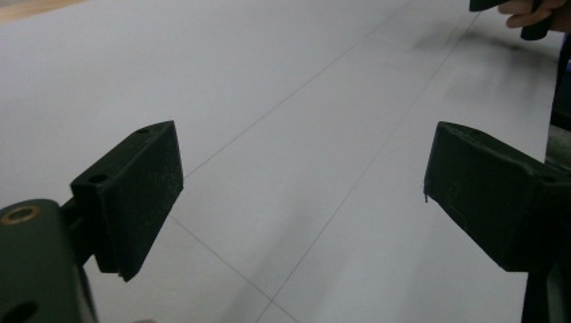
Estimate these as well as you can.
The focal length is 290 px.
* **more distant: pixel (260, 216) or pixel (232, 159):** Pixel (232, 159)
* **more distant: pixel (212, 124) or pixel (329, 217):** Pixel (212, 124)
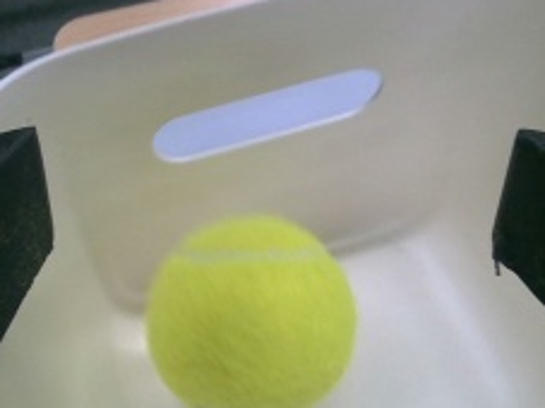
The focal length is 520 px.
* **more distant: pixel (159, 6) or pixel (493, 159):** Pixel (159, 6)
* **more distant: pixel (75, 243) or pixel (135, 282):** Pixel (135, 282)
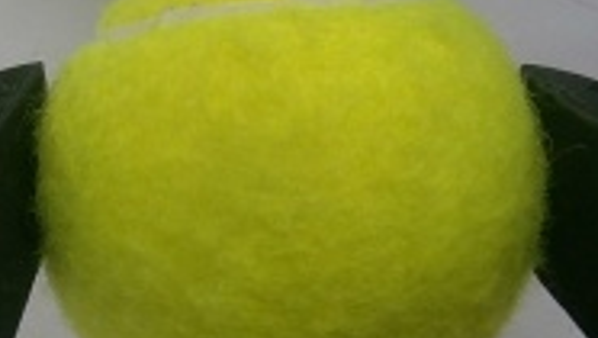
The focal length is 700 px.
* **more distant: pixel (483, 62) or pixel (27, 24):** Pixel (27, 24)
